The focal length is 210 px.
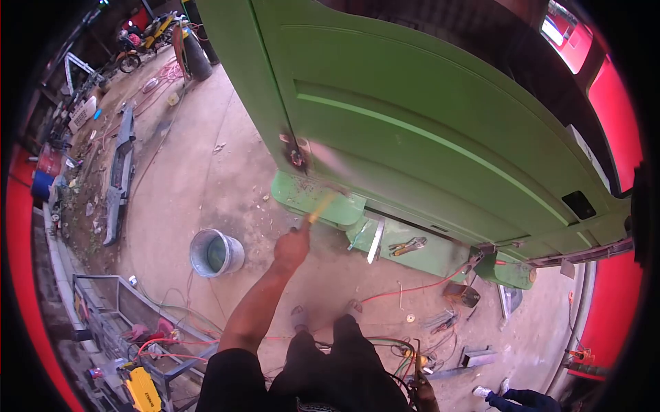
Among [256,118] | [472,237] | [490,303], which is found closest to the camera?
[256,118]

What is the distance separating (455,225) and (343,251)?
31.16 inches

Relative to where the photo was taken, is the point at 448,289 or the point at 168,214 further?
the point at 168,214

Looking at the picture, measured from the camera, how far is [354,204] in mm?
822

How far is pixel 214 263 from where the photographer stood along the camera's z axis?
1.281 metres

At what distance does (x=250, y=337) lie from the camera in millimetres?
338

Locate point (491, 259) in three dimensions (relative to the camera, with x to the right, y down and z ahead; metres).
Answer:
(0.761, 0.206, 0.739)

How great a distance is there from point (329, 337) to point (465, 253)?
1020mm

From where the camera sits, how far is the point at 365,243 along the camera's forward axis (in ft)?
3.388

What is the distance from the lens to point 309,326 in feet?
4.276

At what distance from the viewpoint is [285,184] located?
2.762 feet

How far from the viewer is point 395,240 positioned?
1057 mm

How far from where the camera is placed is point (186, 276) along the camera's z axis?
1.403m

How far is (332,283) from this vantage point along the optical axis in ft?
4.378

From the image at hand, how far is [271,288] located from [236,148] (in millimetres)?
1566

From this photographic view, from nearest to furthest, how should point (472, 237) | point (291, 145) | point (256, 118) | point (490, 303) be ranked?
point (256, 118), point (291, 145), point (472, 237), point (490, 303)

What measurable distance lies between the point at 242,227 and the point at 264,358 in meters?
1.001

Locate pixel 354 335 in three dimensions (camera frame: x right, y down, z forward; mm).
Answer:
(154, 674, 1032)

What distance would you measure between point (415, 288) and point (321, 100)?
133.9 centimetres

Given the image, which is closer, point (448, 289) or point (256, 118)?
point (256, 118)

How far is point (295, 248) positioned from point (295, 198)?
347mm

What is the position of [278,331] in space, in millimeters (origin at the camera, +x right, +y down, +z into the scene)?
(-347, 830, 1299)

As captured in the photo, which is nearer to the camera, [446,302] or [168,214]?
[446,302]
